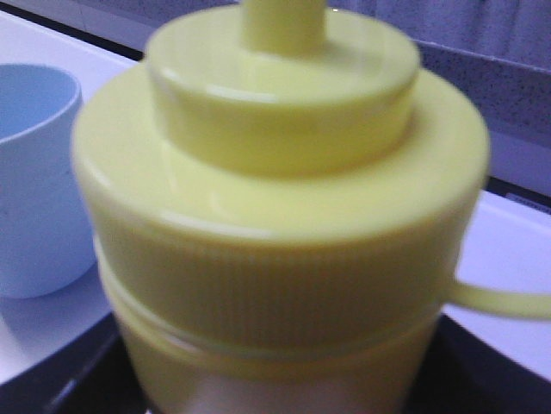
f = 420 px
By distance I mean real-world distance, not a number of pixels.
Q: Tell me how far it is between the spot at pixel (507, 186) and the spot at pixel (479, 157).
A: 29.7 cm
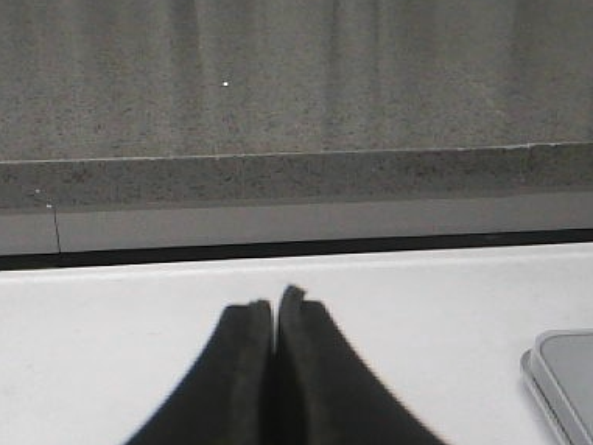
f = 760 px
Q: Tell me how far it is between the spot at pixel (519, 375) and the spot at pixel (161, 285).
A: 26.6 cm
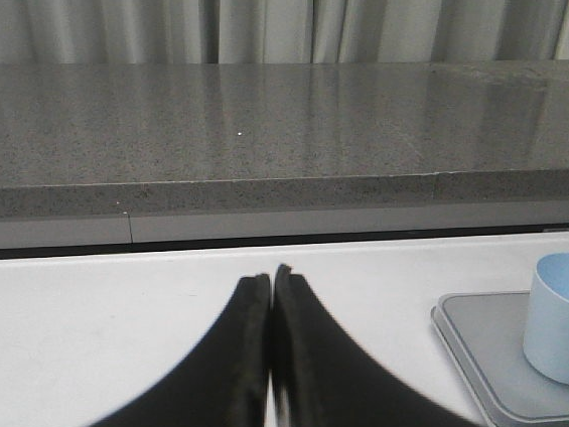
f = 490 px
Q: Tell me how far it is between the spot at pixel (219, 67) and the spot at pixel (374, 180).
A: 62.3 cm
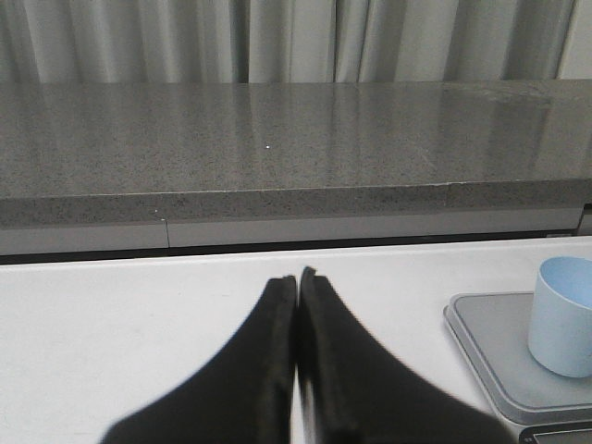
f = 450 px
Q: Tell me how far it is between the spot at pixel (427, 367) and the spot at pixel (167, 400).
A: 42.9 cm
